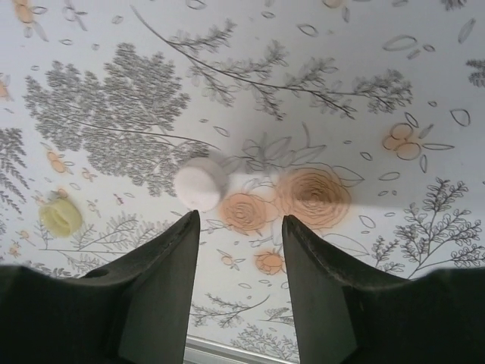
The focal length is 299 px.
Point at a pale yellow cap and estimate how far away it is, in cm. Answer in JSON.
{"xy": [61, 218], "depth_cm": 23.9}
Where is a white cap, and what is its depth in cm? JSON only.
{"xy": [198, 184], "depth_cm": 16.4}
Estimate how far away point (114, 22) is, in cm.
14.8
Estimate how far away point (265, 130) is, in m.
0.149
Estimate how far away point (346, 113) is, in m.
0.133
